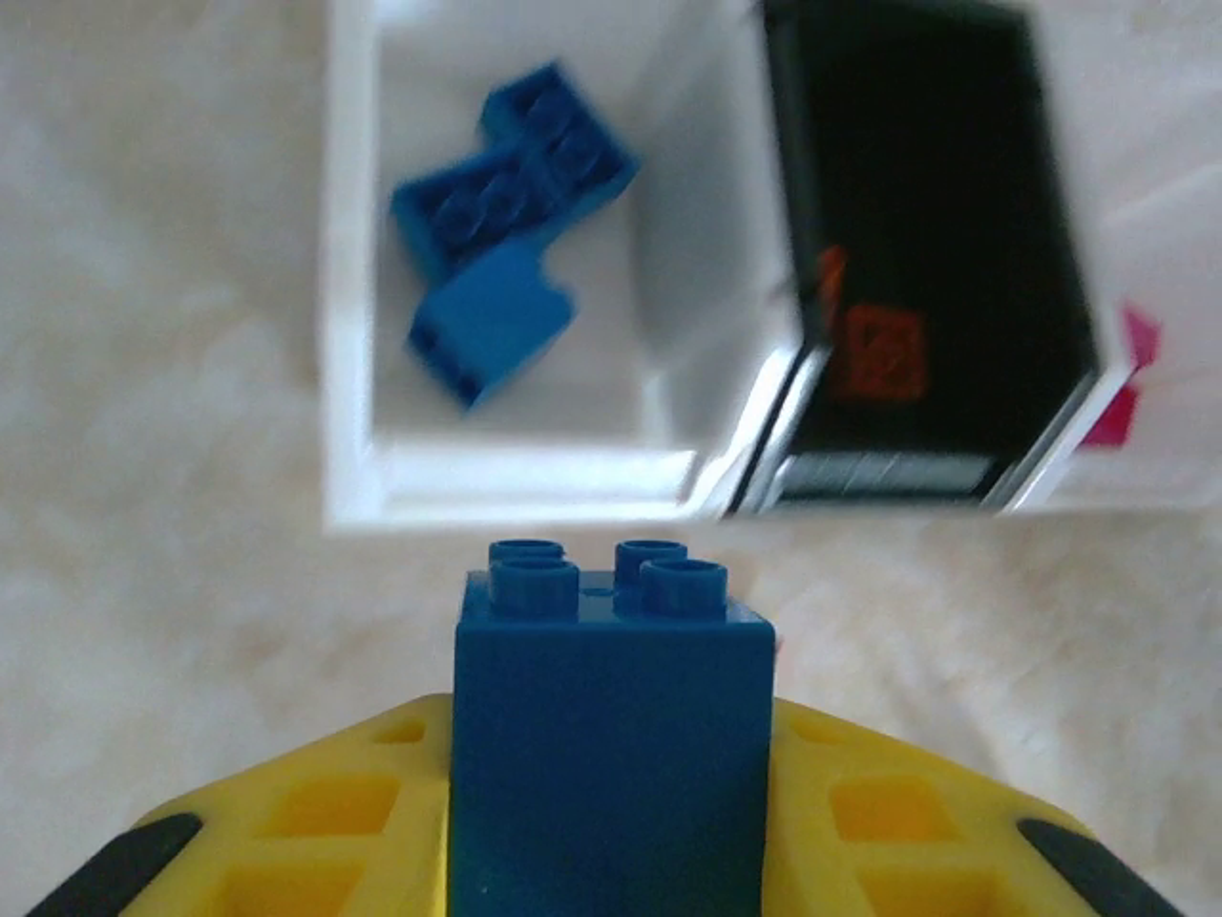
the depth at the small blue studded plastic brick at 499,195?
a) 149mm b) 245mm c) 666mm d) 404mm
b) 245mm
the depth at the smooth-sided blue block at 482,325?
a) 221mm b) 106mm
a) 221mm
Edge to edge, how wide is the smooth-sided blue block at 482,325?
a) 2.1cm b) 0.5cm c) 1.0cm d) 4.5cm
d) 4.5cm
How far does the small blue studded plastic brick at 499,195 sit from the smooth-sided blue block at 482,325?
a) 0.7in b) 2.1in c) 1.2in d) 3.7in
b) 2.1in
